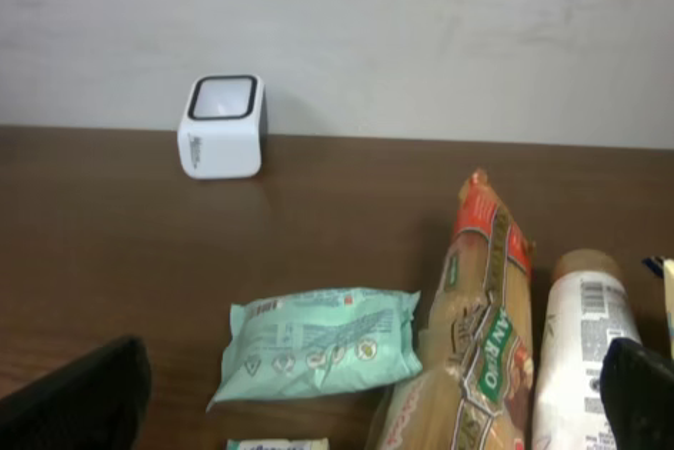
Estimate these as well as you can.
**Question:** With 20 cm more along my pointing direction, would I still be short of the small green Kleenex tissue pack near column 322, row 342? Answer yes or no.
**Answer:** No

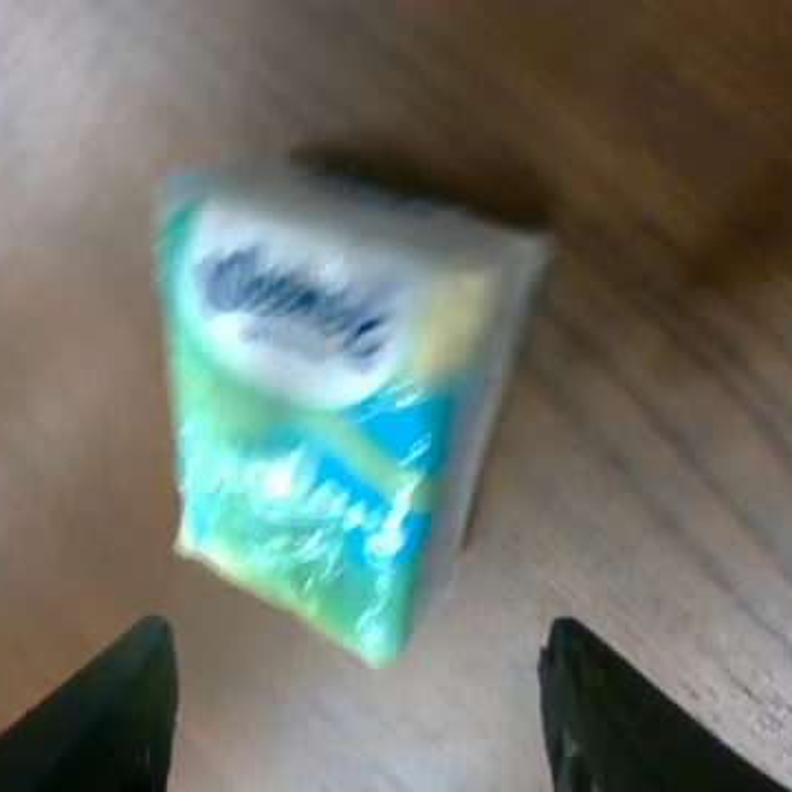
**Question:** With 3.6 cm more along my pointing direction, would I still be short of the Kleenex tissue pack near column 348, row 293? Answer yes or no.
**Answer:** No

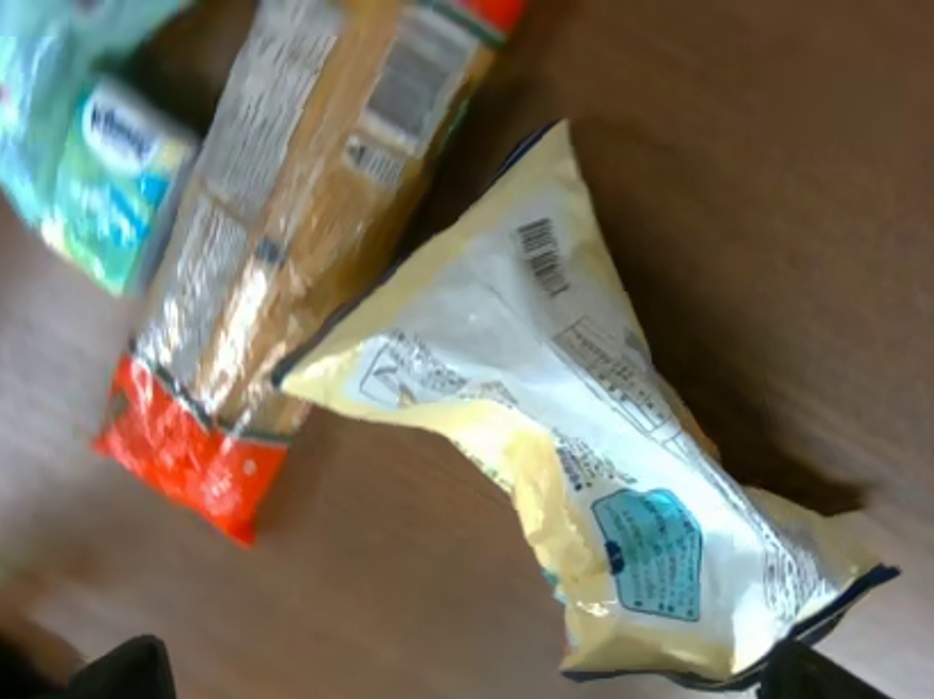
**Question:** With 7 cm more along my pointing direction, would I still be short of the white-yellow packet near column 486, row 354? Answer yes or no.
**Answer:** Yes

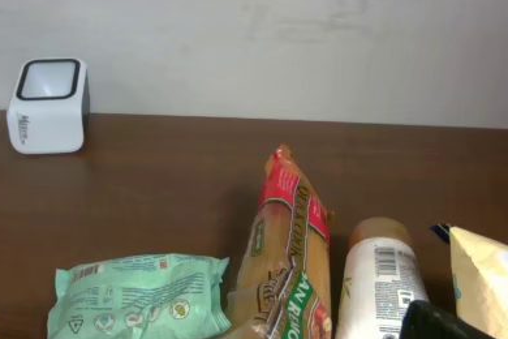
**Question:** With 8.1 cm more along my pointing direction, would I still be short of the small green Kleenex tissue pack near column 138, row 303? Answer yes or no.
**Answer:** Yes

